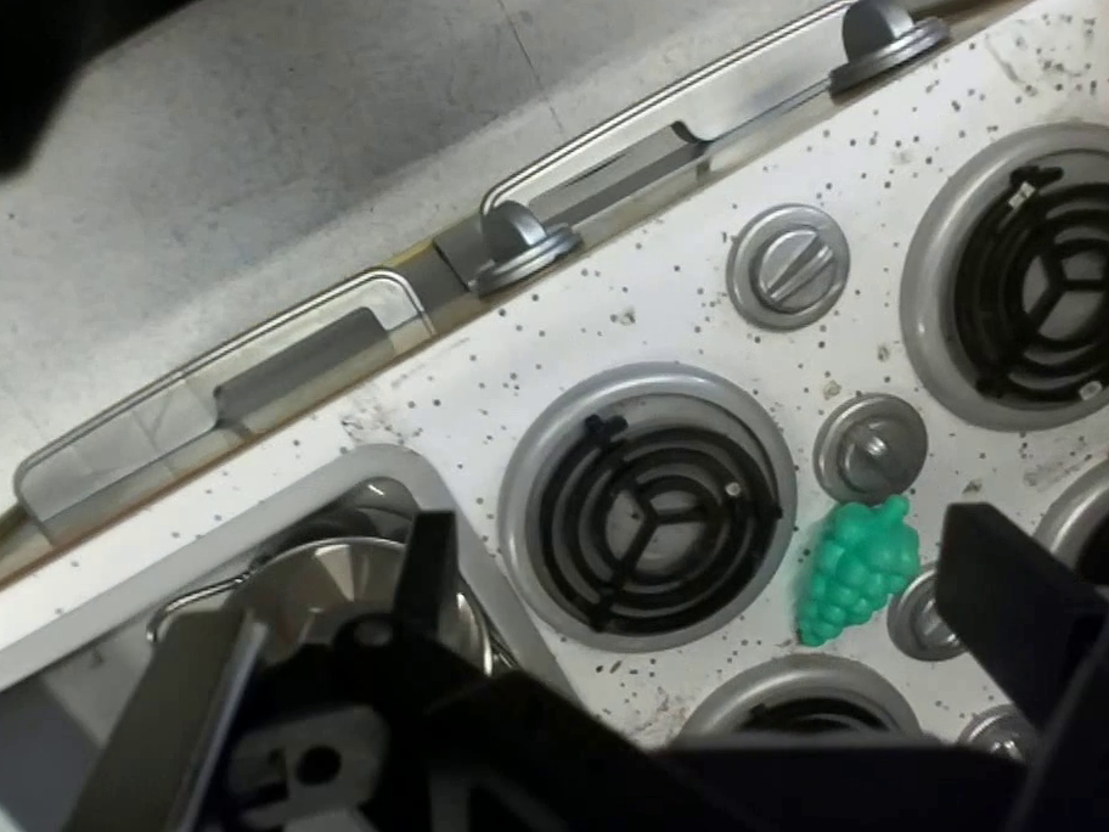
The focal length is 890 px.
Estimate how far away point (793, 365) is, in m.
0.40
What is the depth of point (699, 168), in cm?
42.6
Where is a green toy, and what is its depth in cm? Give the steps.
Position in the image: (865, 567)
Endpoints: (843, 505), (864, 622)
Apparent size = √((864 - 843)² + (622 - 505)²) = 119 px
Real size ≈ 5.4 cm
Distance from the camera = focal length × real size / apparent size = 890 × 5.4 / 119 = 40.4 cm
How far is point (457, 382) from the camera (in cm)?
38.5
